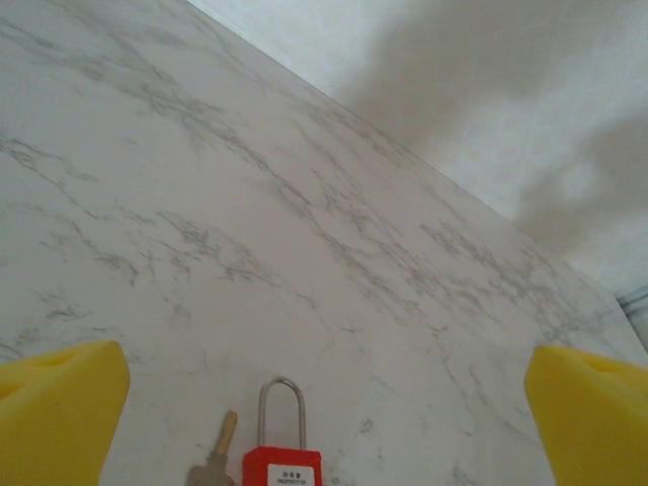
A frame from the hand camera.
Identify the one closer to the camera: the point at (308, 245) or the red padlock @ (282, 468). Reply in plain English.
Should be the red padlock @ (282, 468).
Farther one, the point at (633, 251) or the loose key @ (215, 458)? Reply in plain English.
My answer is the point at (633, 251).
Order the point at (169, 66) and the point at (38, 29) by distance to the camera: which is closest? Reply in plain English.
The point at (38, 29) is nearer.
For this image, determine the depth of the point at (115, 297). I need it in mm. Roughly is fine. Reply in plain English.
Depth: 223 mm.
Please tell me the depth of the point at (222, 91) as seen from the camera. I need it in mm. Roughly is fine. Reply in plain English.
Approximately 408 mm.
